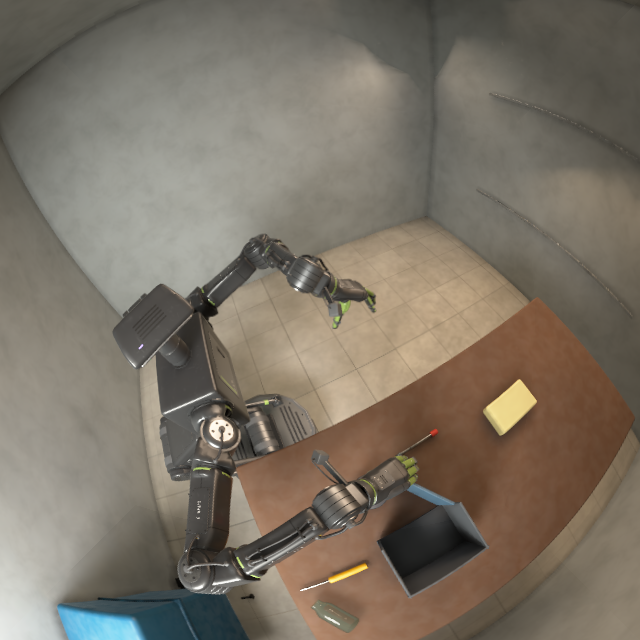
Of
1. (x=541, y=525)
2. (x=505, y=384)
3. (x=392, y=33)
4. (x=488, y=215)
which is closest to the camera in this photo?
(x=541, y=525)

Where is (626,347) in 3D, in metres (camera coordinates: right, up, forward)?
(2.089, -0.187, 1.002)

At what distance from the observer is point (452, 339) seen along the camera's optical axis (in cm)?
175.8

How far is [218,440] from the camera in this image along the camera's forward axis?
529mm

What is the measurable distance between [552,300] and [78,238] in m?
3.583

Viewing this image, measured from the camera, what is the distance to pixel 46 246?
109.9 centimetres

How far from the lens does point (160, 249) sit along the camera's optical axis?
1.770 m

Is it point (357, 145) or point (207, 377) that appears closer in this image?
point (207, 377)

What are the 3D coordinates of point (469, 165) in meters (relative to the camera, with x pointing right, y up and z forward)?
(1.265, 1.308, 1.817)

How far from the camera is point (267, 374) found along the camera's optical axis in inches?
70.71

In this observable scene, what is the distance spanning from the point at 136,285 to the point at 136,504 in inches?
63.64

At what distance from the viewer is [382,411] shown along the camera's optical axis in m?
0.740

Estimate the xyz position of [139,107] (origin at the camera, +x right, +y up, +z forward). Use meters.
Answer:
(-1.075, 1.266, 1.021)

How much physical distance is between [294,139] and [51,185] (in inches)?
68.39

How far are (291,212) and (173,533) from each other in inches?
96.85

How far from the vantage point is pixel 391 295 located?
207.5cm

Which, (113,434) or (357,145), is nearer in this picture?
(113,434)

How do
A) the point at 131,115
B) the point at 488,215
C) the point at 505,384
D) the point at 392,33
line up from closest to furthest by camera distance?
1. the point at 505,384
2. the point at 131,115
3. the point at 392,33
4. the point at 488,215

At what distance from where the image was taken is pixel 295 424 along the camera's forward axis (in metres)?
1.315

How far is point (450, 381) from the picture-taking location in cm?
75.9

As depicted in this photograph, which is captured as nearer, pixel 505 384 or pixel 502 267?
pixel 505 384

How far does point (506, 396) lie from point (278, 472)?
2.279 ft

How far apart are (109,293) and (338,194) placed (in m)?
2.081
